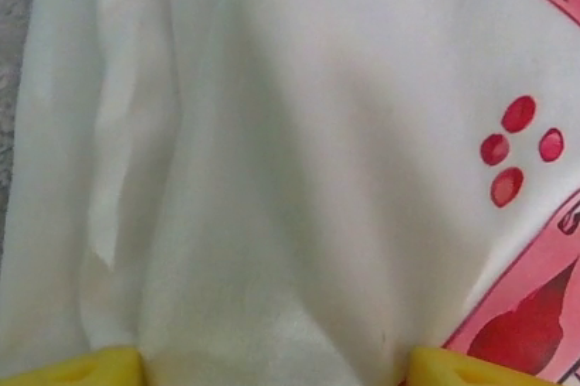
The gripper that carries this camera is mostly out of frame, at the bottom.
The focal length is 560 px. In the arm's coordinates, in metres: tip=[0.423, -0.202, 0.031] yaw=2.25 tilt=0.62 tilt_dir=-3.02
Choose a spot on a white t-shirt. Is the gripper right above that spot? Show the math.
White t-shirt: at (365, 92)
Where the gripper would land: (272, 379)
Offset right in the picture ≈ 0.011 m
Offset up in the picture ≈ 0.046 m
Picture right, in the arm's axes = (cos(yaw), sin(yaw)) = (cos(2.25), sin(2.25)) = (-0.628, 0.778)
Picture up, in the arm's axes = (-sin(yaw), cos(yaw)) = (-0.778, -0.628)
Move = offset right × picture right + offset up × picture up = 0.011 × (-0.628, 0.778) + 0.046 × (-0.778, -0.628) = (-0.043, -0.020) m
New position = tip + move = (0.423, -0.202) + (-0.043, -0.020) = (0.380, -0.222) m
Distance to move = √((-0.043)² + (-0.020)²) = 0.047 m
Lined up (within 0.02 m)? 0.047 ≥ 0.02, so no
